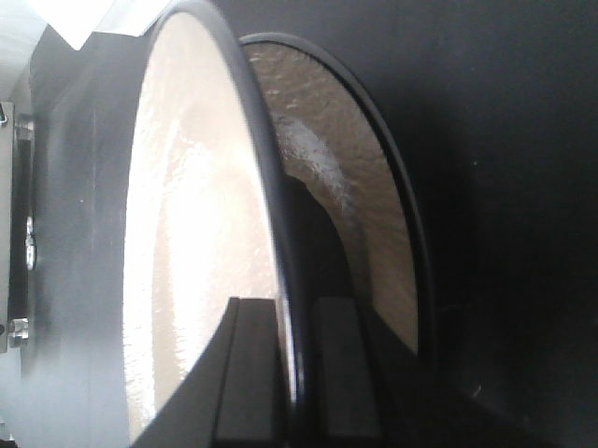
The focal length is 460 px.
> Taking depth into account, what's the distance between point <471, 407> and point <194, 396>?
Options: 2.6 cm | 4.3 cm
4.3 cm
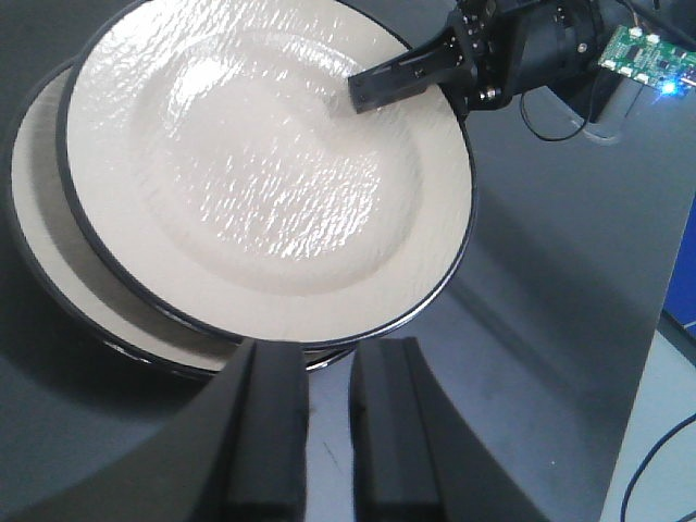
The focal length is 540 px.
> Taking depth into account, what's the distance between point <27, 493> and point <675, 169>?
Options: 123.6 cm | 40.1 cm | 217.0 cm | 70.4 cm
70.4 cm
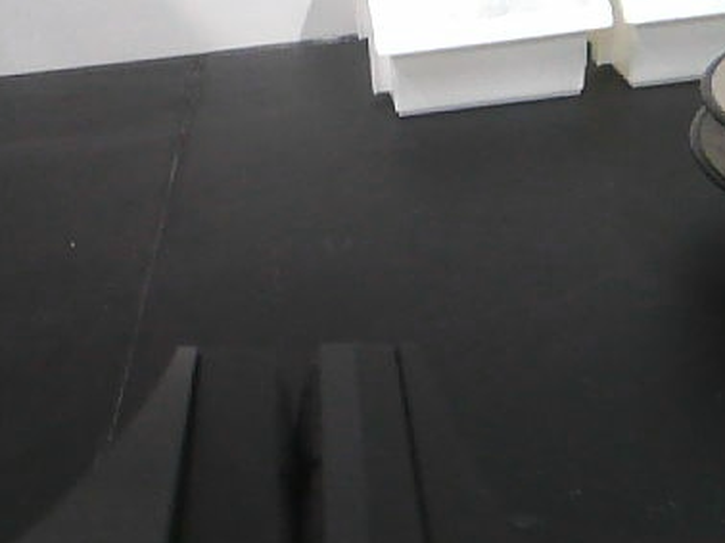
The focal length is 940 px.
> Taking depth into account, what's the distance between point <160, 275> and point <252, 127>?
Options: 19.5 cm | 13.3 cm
19.5 cm
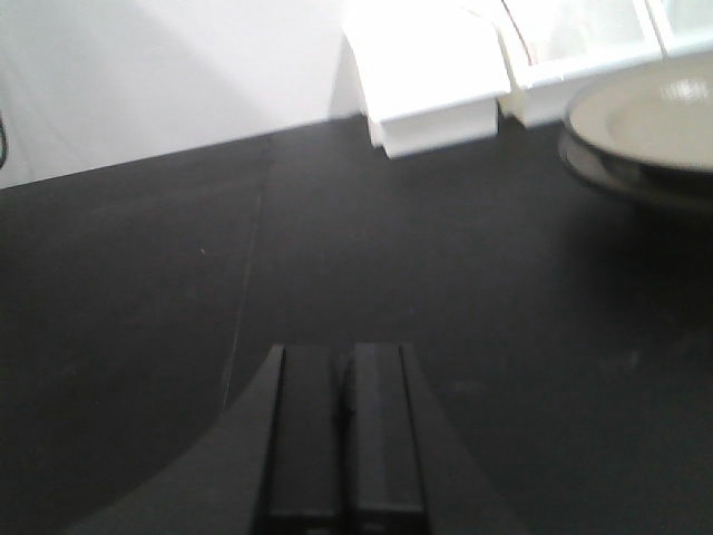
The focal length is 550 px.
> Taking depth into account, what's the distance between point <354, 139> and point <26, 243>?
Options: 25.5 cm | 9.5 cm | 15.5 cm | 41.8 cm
41.8 cm
